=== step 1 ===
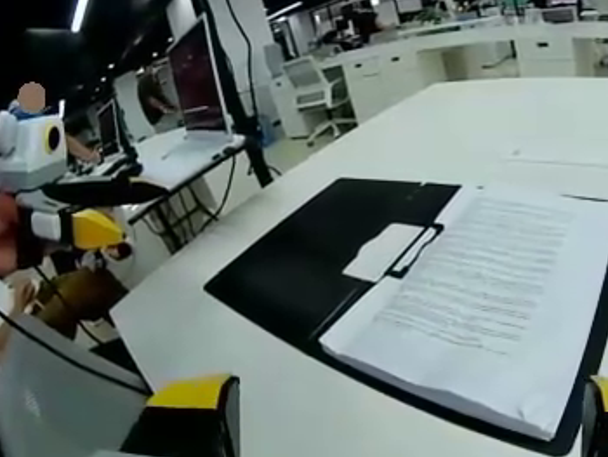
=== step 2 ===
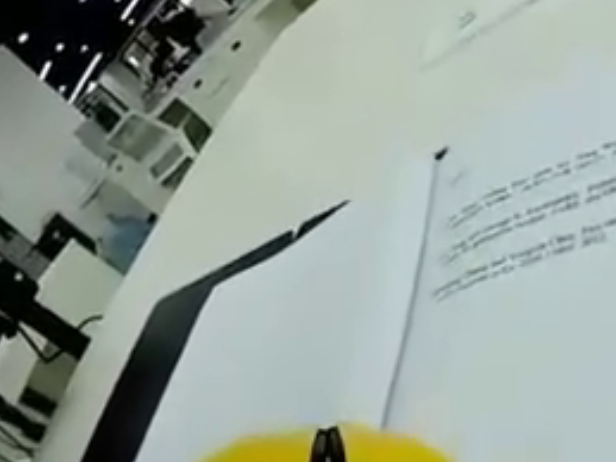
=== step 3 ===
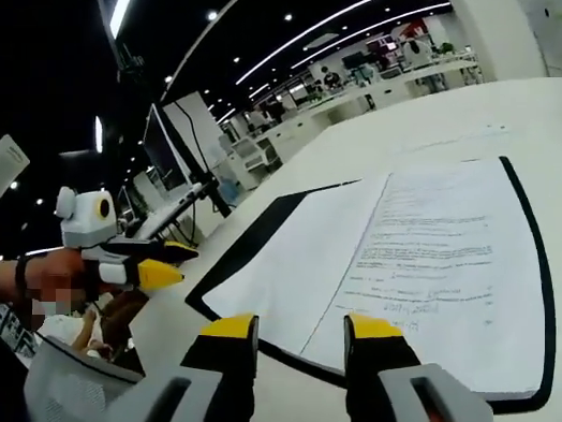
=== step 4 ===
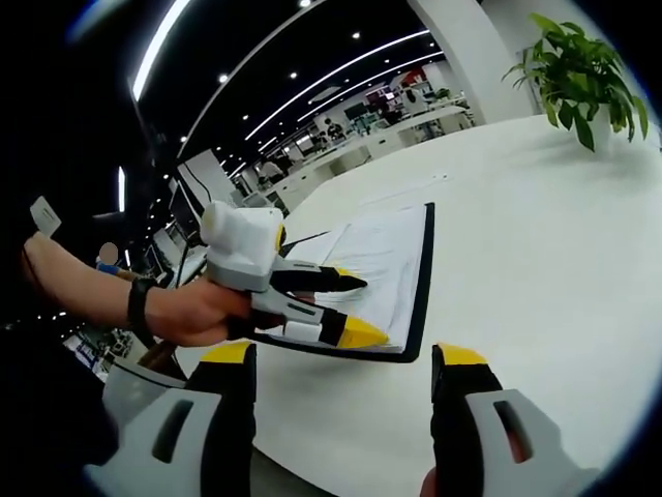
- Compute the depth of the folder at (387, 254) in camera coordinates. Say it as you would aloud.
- thirty-three centimetres
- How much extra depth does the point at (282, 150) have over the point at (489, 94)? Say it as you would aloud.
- three hundred seventy-seven centimetres
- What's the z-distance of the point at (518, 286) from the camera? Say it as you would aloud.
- seventeen centimetres
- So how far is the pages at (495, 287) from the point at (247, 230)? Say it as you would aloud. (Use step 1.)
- forty-four centimetres
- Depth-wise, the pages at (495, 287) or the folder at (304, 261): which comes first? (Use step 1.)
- the pages
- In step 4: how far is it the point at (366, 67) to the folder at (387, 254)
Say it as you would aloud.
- six hundred seventy-four centimetres
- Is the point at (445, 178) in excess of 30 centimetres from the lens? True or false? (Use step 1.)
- true
